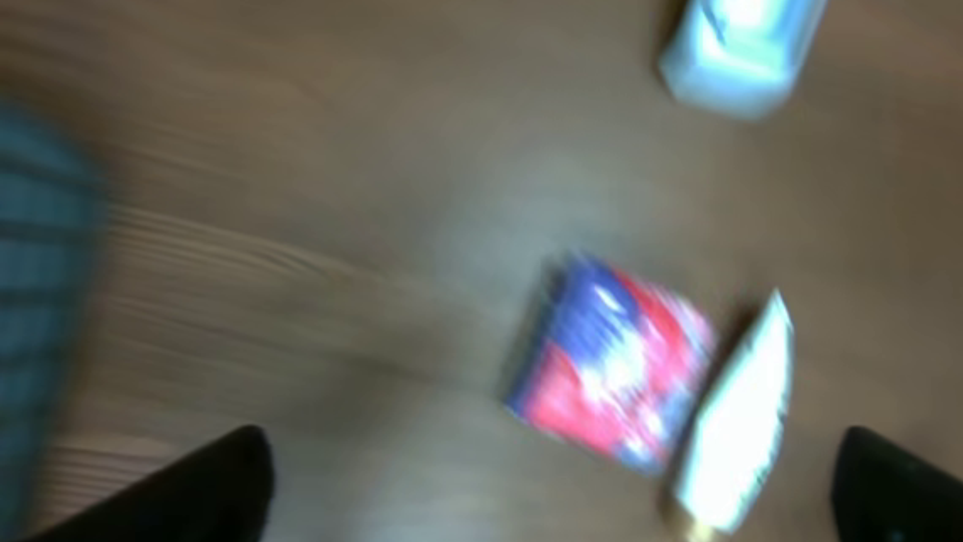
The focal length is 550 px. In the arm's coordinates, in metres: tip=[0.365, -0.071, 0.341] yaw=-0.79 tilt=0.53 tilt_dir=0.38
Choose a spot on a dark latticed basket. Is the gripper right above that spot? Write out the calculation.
Dark latticed basket: at (51, 186)
Where the gripper would land: (443, 317)
Offset right in the image ≈ -0.242 m
Offset up in the image ≈ 0.086 m
Image right, in the arm's axes = (cos(yaw), sin(yaw)) = (cos(-0.79), sin(-0.79)) = (0.704, -0.710)
Image up, in the arm's axes = (-sin(yaw), cos(yaw)) = (0.710, 0.704)
Move = offset right * image right + offset up * image up = -0.242 * (0.704, -0.710) + 0.086 * (0.710, 0.704) = (-0.109, 0.232) m
New position = tip + move = (0.365, -0.071) + (-0.109, 0.232) = (0.256, 0.161) m
Distance to move = sqrt((-0.109)^2 + 0.232^2) = 0.256 m
Lined up (within 0.02 m)? 0.256 >= 0.02, so no
